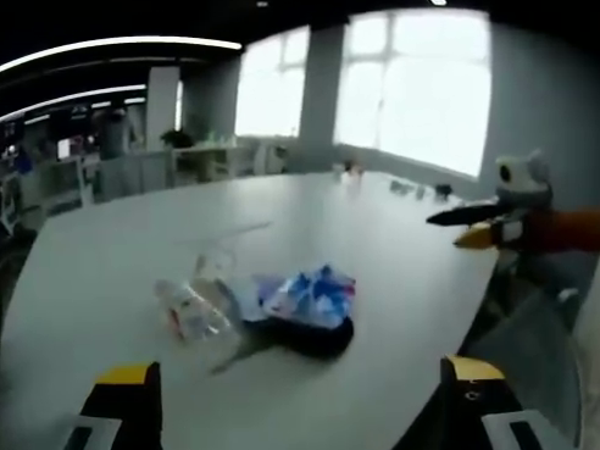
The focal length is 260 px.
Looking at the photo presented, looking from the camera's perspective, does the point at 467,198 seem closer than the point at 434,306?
No

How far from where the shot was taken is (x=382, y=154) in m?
2.632

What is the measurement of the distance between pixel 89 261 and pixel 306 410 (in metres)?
0.558

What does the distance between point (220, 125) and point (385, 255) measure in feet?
16.673

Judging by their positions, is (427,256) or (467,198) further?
(467,198)

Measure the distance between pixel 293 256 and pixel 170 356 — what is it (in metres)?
0.350

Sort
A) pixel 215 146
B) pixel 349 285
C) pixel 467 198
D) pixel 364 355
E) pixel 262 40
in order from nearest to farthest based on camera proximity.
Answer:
1. pixel 364 355
2. pixel 349 285
3. pixel 467 198
4. pixel 215 146
5. pixel 262 40

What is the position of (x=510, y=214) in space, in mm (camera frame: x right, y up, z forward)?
(282, 25, 264)

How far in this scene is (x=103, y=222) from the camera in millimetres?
666

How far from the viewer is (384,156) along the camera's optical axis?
8.573 ft

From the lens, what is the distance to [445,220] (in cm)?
31.8

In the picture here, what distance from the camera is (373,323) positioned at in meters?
0.382

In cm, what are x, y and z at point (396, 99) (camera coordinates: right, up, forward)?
(100.9, 133.9, 236.6)

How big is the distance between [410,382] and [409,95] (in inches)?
106.15

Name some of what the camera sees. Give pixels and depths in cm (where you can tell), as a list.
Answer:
- clear crumpled plastic bottle (193, 307)
- large white table (122, 246): 53.4 cm
- black disc (307, 337)
- blue packet (307, 296): 31.0 cm

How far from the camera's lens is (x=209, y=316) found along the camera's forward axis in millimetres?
298

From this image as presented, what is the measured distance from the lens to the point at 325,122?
10.129ft

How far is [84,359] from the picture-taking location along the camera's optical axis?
226 millimetres
